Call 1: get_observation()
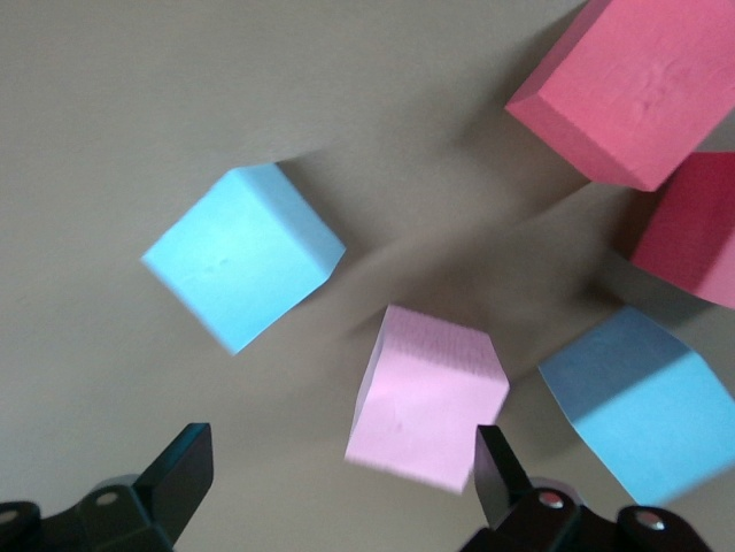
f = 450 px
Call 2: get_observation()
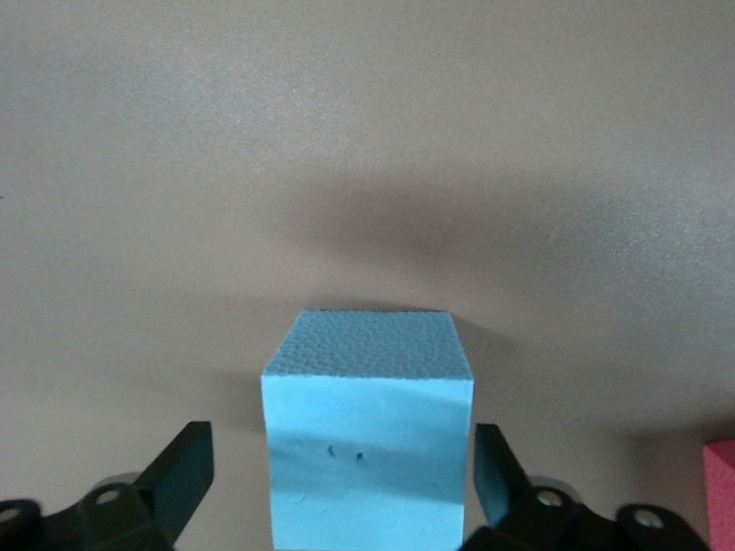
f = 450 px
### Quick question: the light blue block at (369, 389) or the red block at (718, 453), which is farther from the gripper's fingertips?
the red block

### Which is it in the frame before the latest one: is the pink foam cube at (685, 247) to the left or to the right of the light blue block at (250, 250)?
right

